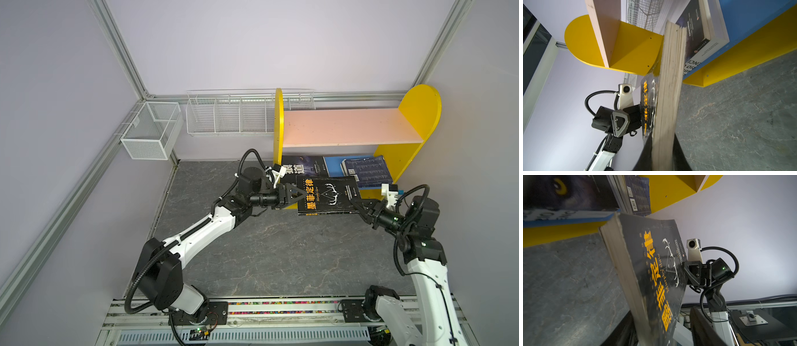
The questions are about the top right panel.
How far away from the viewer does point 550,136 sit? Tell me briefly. The camera sees point 550,136 at a depth of 64.9 cm.
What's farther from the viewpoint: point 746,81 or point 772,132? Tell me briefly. Looking at point 746,81 and point 772,132, the one further back is point 746,81.
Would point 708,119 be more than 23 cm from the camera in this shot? Yes
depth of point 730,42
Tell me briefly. Point 730,42 lies at roughly 20.2 cm from the camera.
